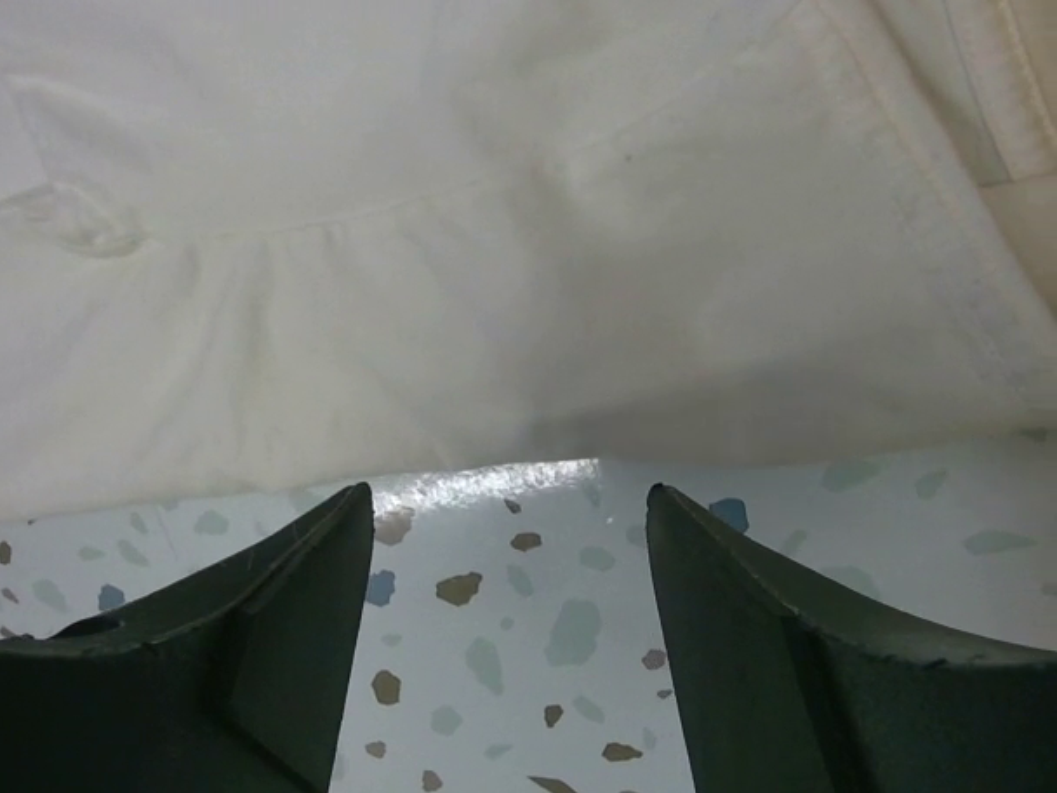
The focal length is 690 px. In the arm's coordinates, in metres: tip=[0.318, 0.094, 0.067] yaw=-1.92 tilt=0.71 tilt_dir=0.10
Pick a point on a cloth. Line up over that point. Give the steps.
Cloth: at (345, 235)
Where the gripper would land: (575, 440)
Offset right in the picture ~ -0.070 m
Offset up in the picture ~ 0.058 m
Picture right, in the arm's axes = (cos(yaw), sin(yaw)) = (cos(-1.92), sin(-1.92)) = (-0.342, -0.940)
Picture up, in the arm's axes = (-sin(yaw), cos(yaw)) = (0.940, -0.342)
Move = offset right * picture right + offset up * picture up = -0.070 * (-0.342, -0.940) + 0.058 * (0.940, -0.342) = (0.078, 0.046) m
New position = tip + move = (0.318, 0.094) + (0.078, 0.046) = (0.396, 0.140) m
Length of the move = sqrt(0.078**2 + 0.046**2) = 0.091 m
Lined up already (within 0.02 m)? 0.091 >= 0.02, so no
